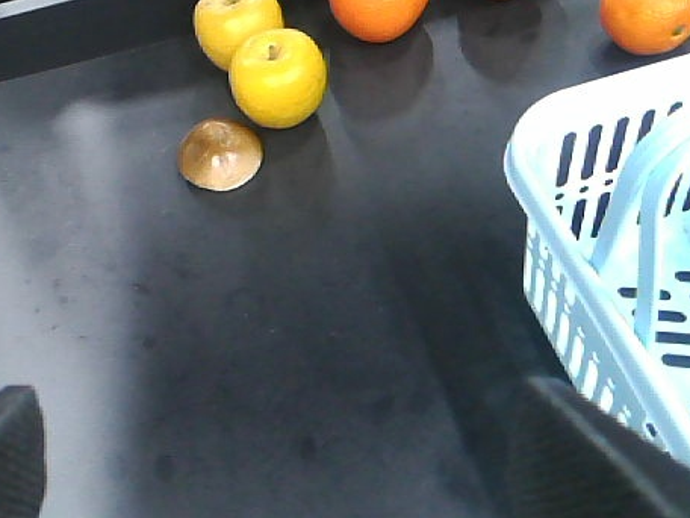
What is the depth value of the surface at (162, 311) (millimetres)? Around 544 millimetres
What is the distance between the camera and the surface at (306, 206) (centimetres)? Around 59.1 centimetres
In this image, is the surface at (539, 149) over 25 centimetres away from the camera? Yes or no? Yes
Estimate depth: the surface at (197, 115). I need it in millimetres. Around 664 millimetres
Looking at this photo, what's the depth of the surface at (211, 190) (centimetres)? Around 61.1 centimetres
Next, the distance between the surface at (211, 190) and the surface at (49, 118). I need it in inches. Around 7.5 inches
